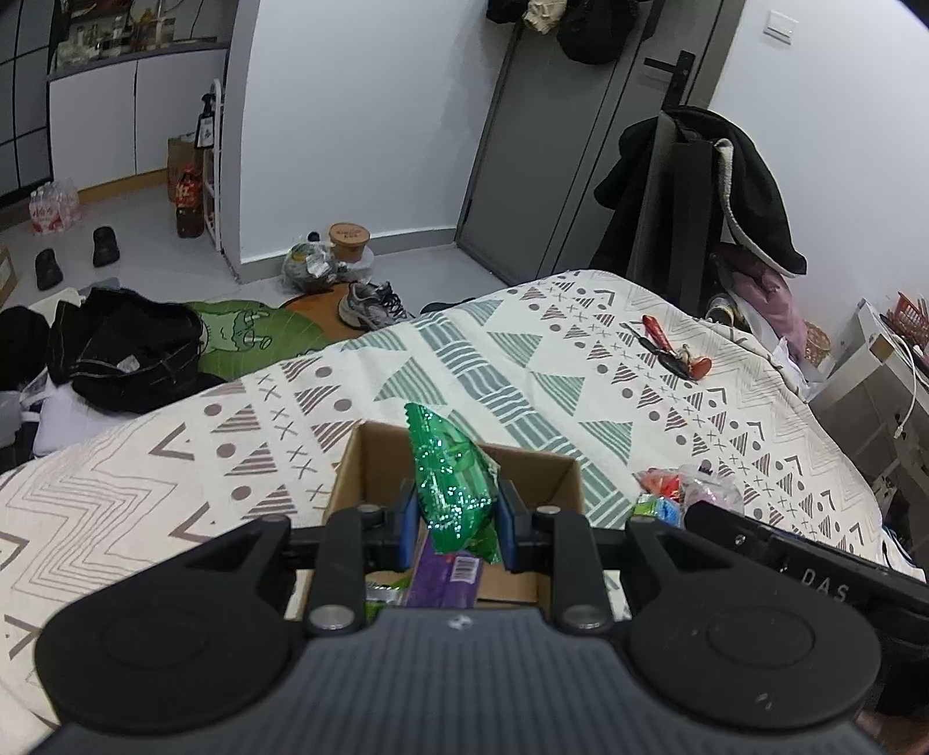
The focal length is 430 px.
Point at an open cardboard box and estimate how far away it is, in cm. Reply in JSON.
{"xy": [372, 459], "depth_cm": 30.4}
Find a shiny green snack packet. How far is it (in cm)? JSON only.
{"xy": [450, 482], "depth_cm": 13.3}
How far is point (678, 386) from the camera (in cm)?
56.7
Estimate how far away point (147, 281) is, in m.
1.177
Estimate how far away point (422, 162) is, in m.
1.433
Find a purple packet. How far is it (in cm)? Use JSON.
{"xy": [447, 575], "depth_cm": 26.6}
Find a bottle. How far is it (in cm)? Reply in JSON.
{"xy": [189, 204], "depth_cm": 130.3}
